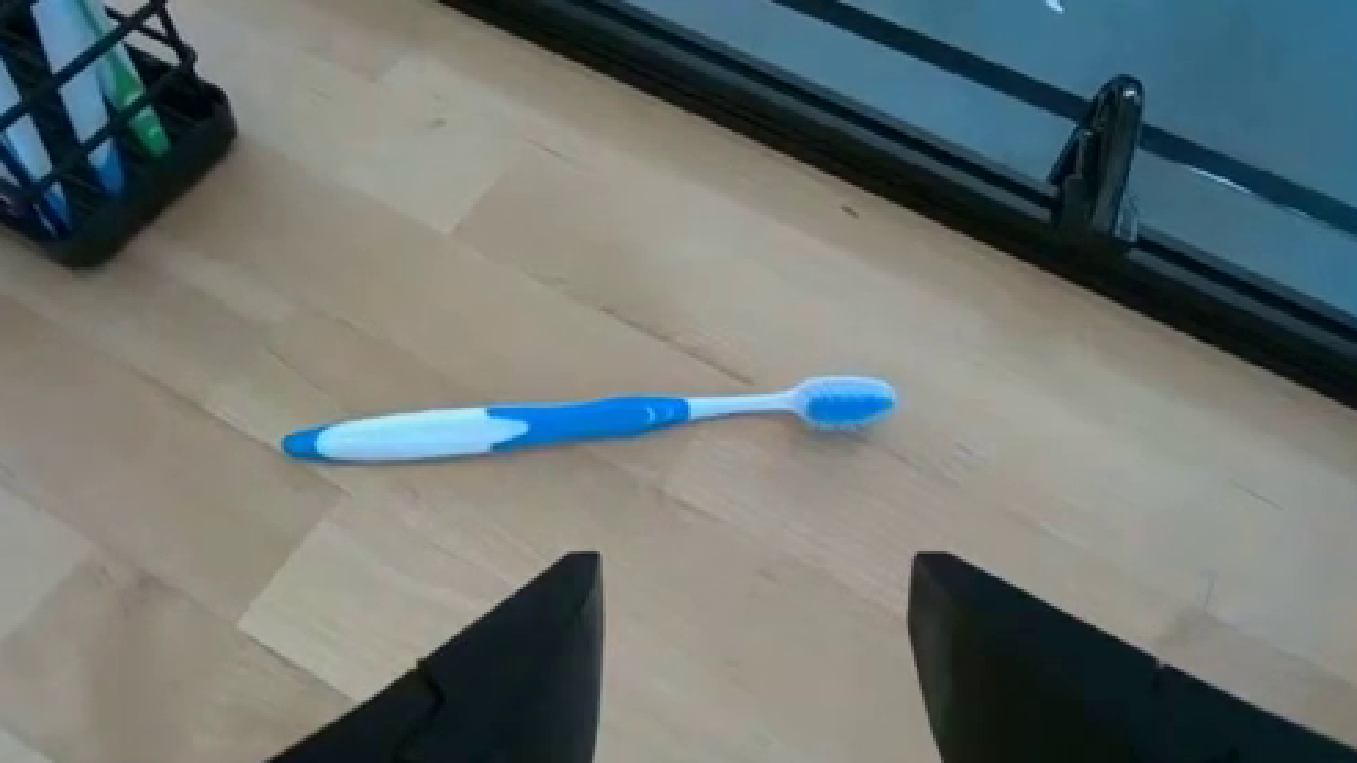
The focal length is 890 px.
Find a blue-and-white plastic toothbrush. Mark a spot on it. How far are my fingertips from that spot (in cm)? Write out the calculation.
Where the fingertips would meet: at (770, 591), depth ~ 10.9 cm
Blue-and-white plastic toothbrush: at (593, 422), depth ~ 26.6 cm
Ahead = object depth - fingertip depth = 26.6 - 10.9 = 15.7 cm
Right of the fingertips ~ -3.8 cm
Down from the fingertips ~ -2.3 cm
Distance = sqrt(ahead**2 + right**2 + down**2) = sqrt(15.7**2 + (-3.8)**2 + (-2.3)**2) = 16.3 cm
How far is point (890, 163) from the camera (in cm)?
32.0
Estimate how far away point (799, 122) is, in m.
0.33
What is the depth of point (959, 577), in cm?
9.6
